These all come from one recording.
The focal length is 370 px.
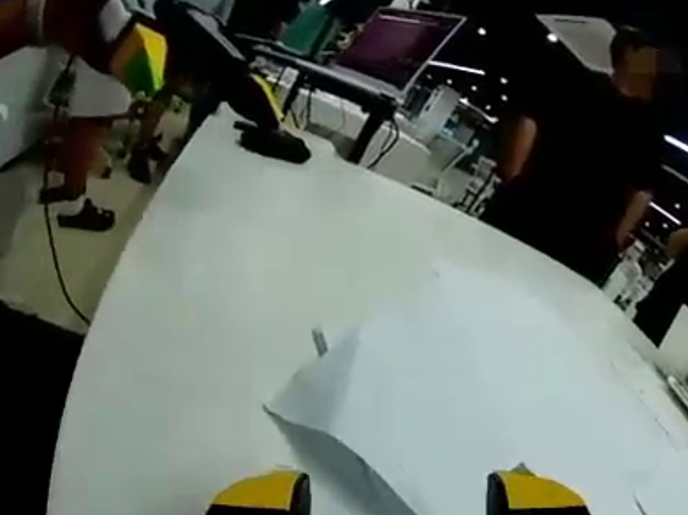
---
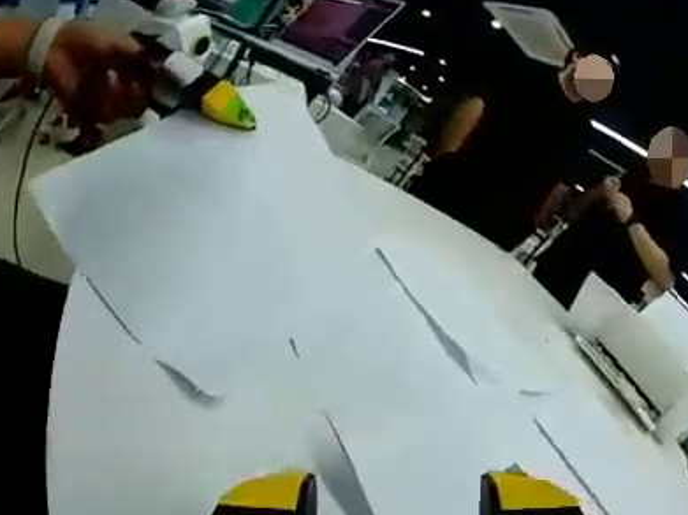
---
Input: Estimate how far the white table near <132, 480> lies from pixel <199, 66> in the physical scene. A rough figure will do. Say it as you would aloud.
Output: Eleven inches
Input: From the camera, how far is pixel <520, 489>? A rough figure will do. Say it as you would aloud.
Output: Three inches
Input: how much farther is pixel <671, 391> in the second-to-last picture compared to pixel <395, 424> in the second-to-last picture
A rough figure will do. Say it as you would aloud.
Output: Twelve inches
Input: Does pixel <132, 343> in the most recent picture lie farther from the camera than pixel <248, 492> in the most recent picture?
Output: Yes
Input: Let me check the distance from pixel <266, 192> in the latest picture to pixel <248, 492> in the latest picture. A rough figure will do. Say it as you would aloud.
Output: Nine inches
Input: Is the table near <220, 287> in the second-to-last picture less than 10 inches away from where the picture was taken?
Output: Yes
